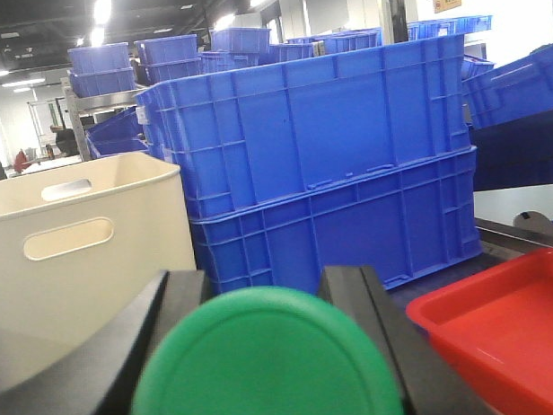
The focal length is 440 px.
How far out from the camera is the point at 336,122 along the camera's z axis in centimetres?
54.0

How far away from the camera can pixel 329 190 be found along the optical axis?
0.55 meters

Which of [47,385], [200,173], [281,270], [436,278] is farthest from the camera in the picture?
[436,278]

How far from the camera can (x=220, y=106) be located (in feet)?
1.58

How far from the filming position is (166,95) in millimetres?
471

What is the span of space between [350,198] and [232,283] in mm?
181

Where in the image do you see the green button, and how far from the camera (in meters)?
[265,357], 0.076 meters

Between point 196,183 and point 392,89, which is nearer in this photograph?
point 196,183

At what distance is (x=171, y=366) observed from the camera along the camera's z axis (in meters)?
0.07

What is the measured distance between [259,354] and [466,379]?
1.331ft

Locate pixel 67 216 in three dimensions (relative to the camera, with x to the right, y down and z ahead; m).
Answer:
(-0.188, 0.008, 0.397)

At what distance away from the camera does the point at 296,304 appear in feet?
0.26

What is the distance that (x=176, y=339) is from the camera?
75 millimetres

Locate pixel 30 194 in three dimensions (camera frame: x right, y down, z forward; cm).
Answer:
(-37.6, -2.0, 67.3)

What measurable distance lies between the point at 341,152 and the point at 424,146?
0.13 metres

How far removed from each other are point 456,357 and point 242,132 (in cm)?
31.2

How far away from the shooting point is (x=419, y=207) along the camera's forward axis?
0.61m

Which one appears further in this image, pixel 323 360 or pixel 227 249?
pixel 227 249
